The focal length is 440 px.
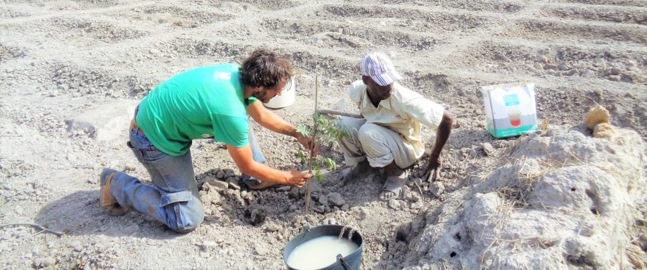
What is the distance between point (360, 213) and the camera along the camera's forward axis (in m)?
2.98

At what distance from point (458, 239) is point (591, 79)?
2913mm

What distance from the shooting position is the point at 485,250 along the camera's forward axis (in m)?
1.91

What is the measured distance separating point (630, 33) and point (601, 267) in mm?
4446

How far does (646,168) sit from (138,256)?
295 cm

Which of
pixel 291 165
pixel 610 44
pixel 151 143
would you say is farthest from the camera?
pixel 610 44

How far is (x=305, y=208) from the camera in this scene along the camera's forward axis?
3010mm

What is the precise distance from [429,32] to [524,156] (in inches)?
150

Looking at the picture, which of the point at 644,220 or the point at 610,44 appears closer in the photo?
the point at 644,220

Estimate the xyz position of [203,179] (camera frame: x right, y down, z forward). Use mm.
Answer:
(-916, 342, 3375)

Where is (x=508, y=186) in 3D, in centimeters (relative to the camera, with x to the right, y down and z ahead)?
(94, 26, 225)

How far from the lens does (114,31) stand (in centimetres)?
669

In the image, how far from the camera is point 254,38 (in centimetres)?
632

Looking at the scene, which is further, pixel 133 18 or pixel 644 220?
pixel 133 18

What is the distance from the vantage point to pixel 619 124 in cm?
354

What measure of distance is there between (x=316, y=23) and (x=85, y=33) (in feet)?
11.6

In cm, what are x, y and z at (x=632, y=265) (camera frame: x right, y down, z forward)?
(127, 54, 183)

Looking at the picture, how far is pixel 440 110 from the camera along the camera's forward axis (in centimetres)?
278

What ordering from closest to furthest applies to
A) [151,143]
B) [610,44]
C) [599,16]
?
1. [151,143]
2. [610,44]
3. [599,16]

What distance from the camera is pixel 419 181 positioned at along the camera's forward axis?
124 inches

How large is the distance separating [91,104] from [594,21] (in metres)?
6.03

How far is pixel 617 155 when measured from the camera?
2.21 meters

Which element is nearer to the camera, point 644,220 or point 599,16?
point 644,220
